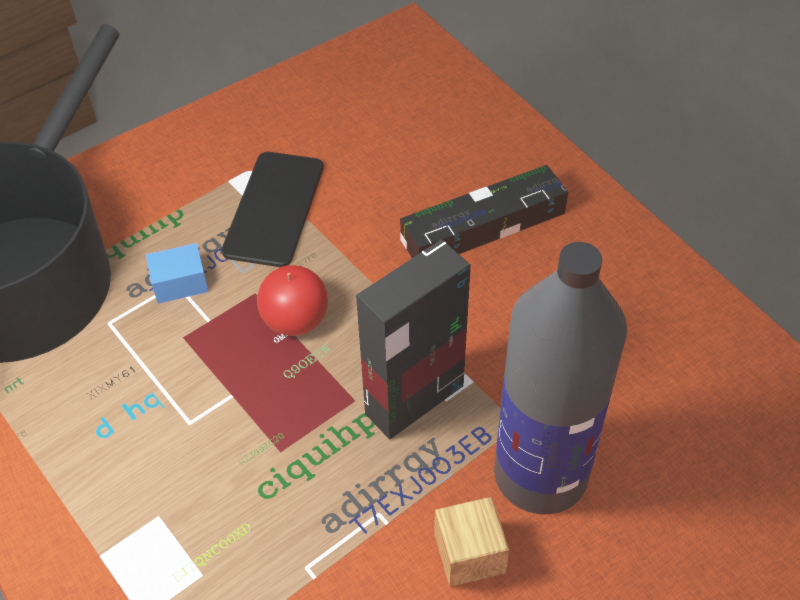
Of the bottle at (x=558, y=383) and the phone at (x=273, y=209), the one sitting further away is the phone.
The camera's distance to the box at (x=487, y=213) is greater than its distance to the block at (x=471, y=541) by 0.241 m.
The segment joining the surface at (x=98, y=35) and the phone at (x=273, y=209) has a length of 0.265 m.
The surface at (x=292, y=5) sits 2.630 m from the camera.
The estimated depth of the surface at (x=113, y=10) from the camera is 2.628 m.
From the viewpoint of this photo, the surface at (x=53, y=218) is 1.202 m away.
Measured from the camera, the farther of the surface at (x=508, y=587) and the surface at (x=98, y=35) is the surface at (x=98, y=35).
